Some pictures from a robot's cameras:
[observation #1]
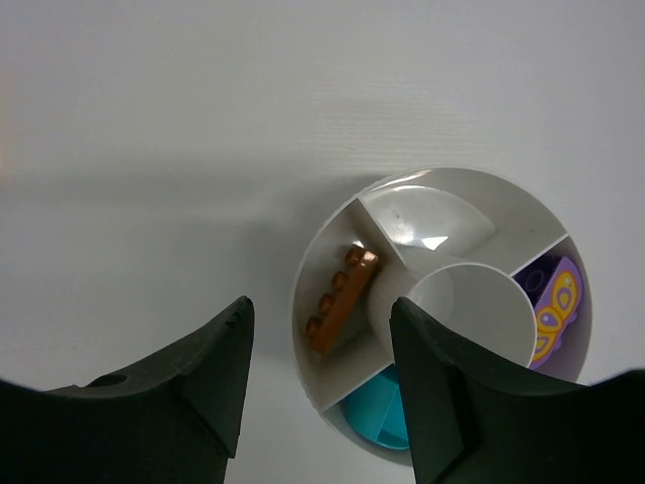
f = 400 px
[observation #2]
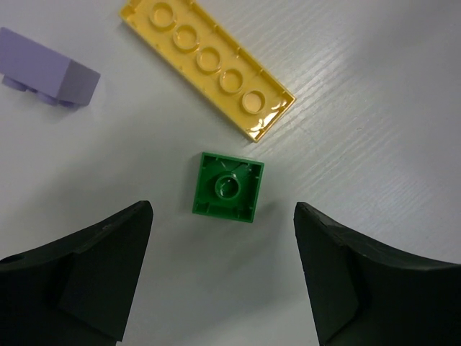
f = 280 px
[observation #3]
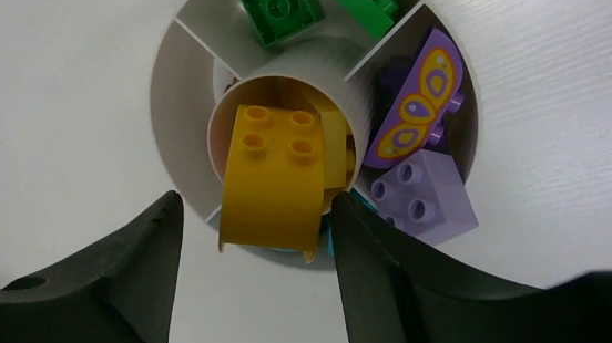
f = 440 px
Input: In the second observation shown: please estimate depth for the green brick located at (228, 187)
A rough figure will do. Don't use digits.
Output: fifteen centimetres
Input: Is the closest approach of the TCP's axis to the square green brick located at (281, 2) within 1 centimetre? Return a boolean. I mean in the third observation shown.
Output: false
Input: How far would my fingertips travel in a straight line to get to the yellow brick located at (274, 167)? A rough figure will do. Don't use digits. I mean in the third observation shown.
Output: two centimetres
